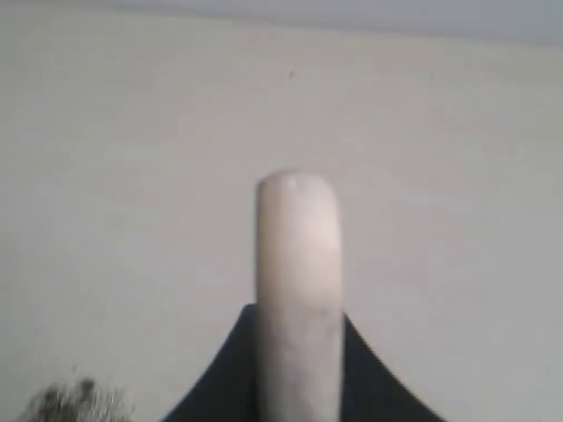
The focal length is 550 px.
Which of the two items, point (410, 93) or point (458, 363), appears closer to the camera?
point (458, 363)

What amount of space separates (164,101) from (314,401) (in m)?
0.410

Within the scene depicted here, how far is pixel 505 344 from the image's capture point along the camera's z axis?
33.0 cm

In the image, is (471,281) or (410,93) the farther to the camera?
(410,93)

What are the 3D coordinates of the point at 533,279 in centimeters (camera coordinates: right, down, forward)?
(15.7, 4.3, 34.8)

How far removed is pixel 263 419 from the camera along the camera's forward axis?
8.0cm

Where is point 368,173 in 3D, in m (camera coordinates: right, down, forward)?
(0.063, -0.027, 0.399)

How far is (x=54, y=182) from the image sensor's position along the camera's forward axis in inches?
16.62

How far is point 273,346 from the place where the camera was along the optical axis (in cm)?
7.5

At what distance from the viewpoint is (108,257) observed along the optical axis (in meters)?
0.385

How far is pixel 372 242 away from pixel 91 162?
0.225 m

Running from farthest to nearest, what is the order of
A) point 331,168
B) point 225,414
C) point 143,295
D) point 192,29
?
1. point 192,29
2. point 331,168
3. point 143,295
4. point 225,414

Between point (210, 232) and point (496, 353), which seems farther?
point (210, 232)

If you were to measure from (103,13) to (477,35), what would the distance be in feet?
1.115

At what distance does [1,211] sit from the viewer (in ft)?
1.358

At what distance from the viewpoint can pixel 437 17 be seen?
45.0cm

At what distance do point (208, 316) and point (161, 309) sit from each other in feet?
0.104

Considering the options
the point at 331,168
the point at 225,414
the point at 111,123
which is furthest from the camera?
the point at 111,123

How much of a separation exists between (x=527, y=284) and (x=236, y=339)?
0.973 feet

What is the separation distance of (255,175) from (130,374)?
0.523ft

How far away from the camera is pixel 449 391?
0.321 metres

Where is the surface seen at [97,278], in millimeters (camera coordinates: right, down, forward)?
(-125, 46, 378)

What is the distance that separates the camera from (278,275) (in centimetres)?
7.2
